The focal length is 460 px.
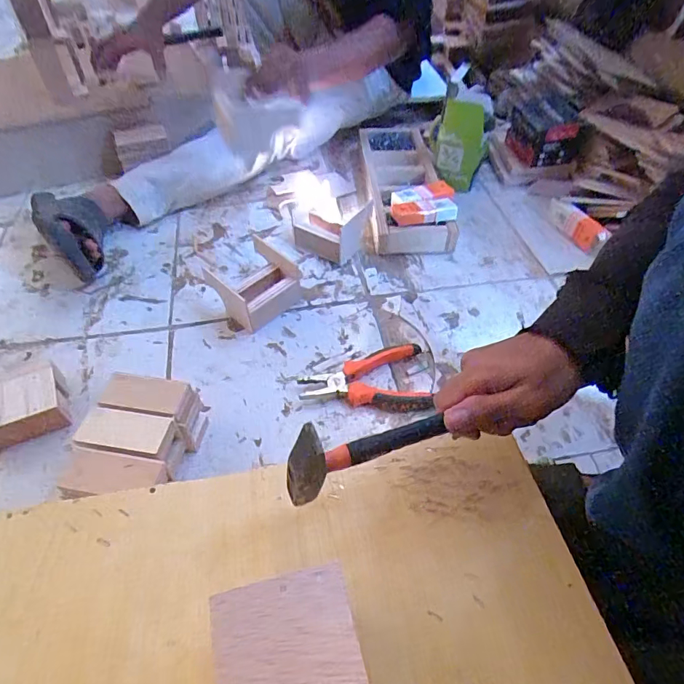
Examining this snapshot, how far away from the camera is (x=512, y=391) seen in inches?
12.26

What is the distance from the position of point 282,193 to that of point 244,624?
76.2 centimetres

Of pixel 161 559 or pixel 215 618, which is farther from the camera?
pixel 161 559

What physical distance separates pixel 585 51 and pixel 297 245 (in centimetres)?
72.1

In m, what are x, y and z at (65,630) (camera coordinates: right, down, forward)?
(-0.191, 0.199, 0.313)

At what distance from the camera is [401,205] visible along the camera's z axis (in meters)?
0.730

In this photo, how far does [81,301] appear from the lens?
69.4cm

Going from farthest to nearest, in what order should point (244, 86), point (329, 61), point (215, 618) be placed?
point (329, 61) → point (244, 86) → point (215, 618)

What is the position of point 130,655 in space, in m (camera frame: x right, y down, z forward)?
(-0.140, 0.208, 0.302)

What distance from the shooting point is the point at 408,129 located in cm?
101.8

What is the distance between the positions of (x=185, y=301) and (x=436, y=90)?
0.911 meters

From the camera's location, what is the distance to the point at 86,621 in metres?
0.316

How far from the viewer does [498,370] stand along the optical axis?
0.323m

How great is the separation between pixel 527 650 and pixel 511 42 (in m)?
1.290

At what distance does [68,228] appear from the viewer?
0.640 m

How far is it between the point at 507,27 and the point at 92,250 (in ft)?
3.608

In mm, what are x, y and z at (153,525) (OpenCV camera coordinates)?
(-147, 143, 355)

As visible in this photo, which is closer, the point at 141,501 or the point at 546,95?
the point at 141,501

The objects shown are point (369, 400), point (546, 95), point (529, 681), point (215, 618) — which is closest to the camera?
point (215, 618)

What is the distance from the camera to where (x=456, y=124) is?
828mm

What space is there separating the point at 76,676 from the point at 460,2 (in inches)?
67.03

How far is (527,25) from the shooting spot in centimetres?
112.2

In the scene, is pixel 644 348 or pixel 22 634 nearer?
pixel 22 634
